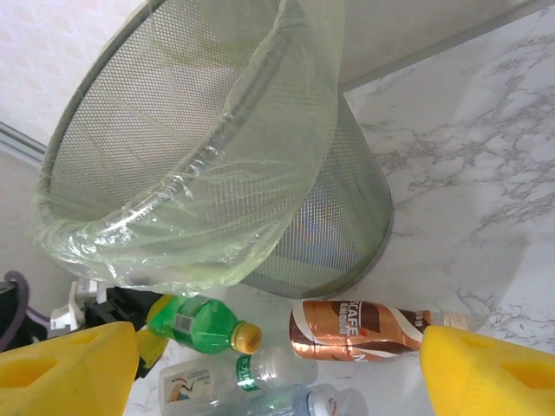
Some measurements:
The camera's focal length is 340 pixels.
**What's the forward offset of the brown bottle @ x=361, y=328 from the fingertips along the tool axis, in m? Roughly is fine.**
0.17 metres

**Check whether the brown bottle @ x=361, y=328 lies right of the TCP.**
yes

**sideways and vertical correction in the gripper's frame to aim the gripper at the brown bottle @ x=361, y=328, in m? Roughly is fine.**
right 0.08 metres, then down 0.16 metres

